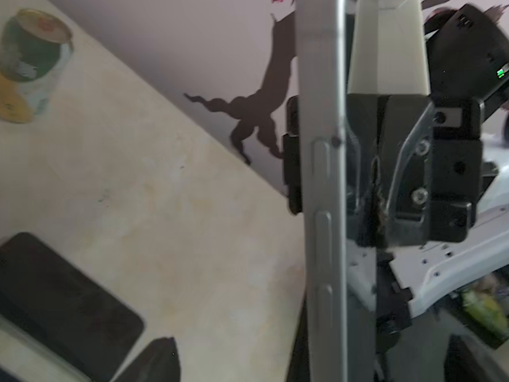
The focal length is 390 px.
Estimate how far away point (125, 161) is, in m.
0.528
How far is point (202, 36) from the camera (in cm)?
74.1
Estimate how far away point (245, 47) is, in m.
0.735
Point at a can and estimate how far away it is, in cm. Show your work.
Pixel: (33, 53)
Opposite edges: (9, 120), (47, 13)
Apparent size = √((47 − 9)² + (120 − 13)²) = 114 px
Physical size ≈ 12.4 cm
Distance from the camera = focal length × physical size / apparent size = 390 × 12.4 / 114 = 42.4 cm
